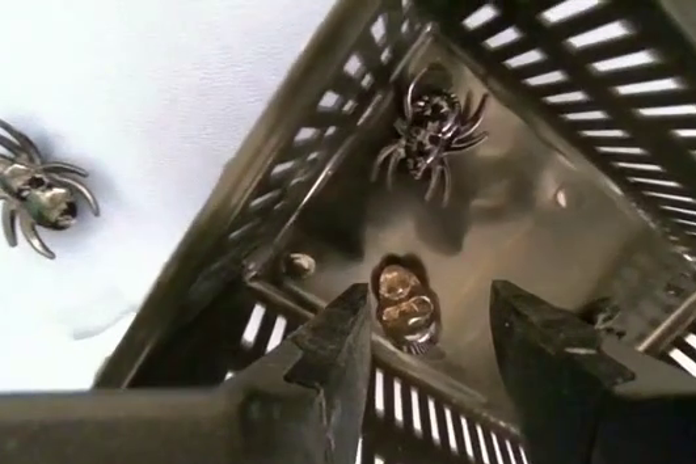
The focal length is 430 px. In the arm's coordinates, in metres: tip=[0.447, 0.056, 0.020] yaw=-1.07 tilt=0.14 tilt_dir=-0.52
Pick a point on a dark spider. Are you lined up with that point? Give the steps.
Dark spider: pixel (430, 126)
Going straight down, the gripper lands at: (413, 282)
Offset right in the image ≈ 0.003 m
Offset up in the image ≈ 0.044 m
Image right, in the arm's axes = (cos(yaw), sin(yaw)) = (cos(-1.07), sin(-1.07)) = (0.480, -0.877)
Image up, in the arm's axes = (-sin(yaw), cos(yaw)) = (0.877, 0.480)
Move = offset right · image right + offset up · image up = 0.003 · (0.480, -0.877) + 0.044 · (0.877, 0.480) = (0.040, 0.018) m
Target = tip + move = (0.447, 0.056) + (0.040, 0.018) = (0.487, 0.074) m
Length of the move = √(0.040² + 0.018²) = 0.044 m
Lined up (within 0.02 m)? 0.044 ≥ 0.02, so no
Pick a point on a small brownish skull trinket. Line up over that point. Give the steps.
Small brownish skull trinket: pixel (404, 308)
Going straight down, the gripper lands at: (413, 282)
Offset right in the image ≈ -0.003 m
Offset up in the image ≈ -0.007 m
Image right, in the arm's axes = (cos(yaw), sin(yaw)) = (cos(-1.07), sin(-1.07)) = (0.480, -0.877)
Image up, in the arm's axes = (-sin(yaw), cos(yaw)) = (0.877, 0.480)
Move = offset right · image right + offset up · image up = -0.003 · (0.480, -0.877) + (-0.007) · (0.877, 0.480) = (-0.008, -0.001) m
Target = tip + move = (0.447, 0.056) + (-0.008, -0.001) = (0.439, 0.055) m
Length of the move = √((-0.008)² + (-0.001)²) = 0.008 m
Lined up before the move (within 0.02 m)? 0.008 < 0.02, so yes
